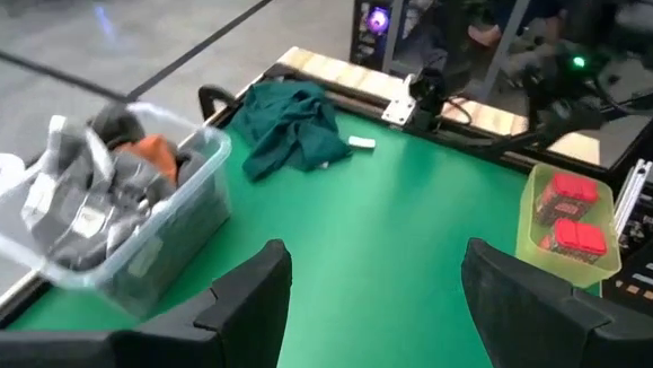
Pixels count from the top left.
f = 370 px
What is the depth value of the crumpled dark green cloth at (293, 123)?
about 71.0 cm
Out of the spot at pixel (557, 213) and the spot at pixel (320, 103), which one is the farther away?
the spot at pixel (320, 103)
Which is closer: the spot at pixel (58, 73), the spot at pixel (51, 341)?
the spot at pixel (51, 341)
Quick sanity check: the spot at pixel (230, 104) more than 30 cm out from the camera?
yep
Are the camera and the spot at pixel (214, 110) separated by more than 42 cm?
yep
